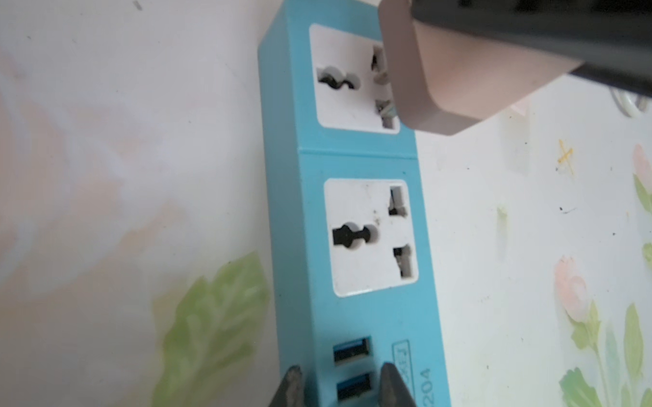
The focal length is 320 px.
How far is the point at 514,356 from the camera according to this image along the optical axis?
17.1 centimetres

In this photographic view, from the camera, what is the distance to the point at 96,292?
97mm

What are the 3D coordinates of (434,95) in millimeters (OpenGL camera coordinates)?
(28, 26, -80)

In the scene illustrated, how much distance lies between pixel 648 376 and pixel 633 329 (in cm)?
3.5

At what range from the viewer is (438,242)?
0.521 feet

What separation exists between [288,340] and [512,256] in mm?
145

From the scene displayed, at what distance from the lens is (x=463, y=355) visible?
6.09 inches

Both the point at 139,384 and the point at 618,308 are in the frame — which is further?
the point at 618,308

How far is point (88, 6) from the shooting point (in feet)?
0.352

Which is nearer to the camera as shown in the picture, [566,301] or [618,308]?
[566,301]

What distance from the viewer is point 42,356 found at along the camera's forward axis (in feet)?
0.294

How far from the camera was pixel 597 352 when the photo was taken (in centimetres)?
20.8

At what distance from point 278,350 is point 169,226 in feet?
0.177

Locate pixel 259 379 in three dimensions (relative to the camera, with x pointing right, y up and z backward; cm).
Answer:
(-2.2, -5.6, -11.2)

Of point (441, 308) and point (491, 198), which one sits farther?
point (491, 198)

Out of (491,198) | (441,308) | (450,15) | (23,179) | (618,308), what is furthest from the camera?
(618,308)

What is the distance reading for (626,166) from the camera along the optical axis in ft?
0.906

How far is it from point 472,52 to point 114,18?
112 millimetres

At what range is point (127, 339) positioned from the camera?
0.098 meters

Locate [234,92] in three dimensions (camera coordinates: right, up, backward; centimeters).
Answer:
(-3.4, 3.9, -12.4)

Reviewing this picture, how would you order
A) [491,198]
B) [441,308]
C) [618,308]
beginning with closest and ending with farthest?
[441,308]
[491,198]
[618,308]

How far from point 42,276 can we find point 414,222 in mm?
109

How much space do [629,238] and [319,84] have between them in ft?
1.004
